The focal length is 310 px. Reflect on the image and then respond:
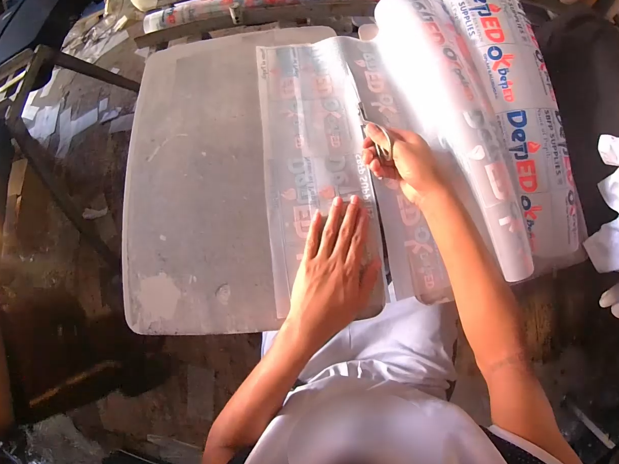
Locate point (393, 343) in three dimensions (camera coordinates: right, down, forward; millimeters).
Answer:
(167, 228, 590)

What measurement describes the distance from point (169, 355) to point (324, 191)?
109.0 cm

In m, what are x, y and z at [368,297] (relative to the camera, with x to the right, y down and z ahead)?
(0.080, 0.091, 0.416)

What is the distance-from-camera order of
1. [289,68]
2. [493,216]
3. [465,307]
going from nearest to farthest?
[493,216] < [465,307] < [289,68]

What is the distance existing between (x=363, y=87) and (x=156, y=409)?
1470 millimetres

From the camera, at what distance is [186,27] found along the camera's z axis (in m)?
0.60

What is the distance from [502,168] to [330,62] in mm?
351

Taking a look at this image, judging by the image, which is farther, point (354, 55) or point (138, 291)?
point (354, 55)

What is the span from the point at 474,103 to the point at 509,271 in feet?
0.76

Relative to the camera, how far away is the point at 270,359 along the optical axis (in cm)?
38.8

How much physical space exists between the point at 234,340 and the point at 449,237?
1031mm

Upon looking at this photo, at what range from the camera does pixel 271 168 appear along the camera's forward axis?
47.2cm

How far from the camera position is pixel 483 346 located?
361mm

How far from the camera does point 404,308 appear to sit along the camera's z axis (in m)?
0.60

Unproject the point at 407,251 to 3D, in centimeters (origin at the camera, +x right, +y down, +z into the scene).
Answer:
(14.3, 3.0, 44.5)

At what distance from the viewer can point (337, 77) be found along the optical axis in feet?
1.64

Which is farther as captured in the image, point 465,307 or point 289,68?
point 289,68

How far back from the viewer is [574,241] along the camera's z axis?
0.37 metres

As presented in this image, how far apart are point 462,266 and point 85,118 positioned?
6.091 ft

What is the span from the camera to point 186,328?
1.388 feet

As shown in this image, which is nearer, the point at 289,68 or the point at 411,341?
the point at 289,68

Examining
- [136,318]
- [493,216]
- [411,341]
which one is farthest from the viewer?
[411,341]

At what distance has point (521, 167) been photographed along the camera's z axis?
38.9 cm
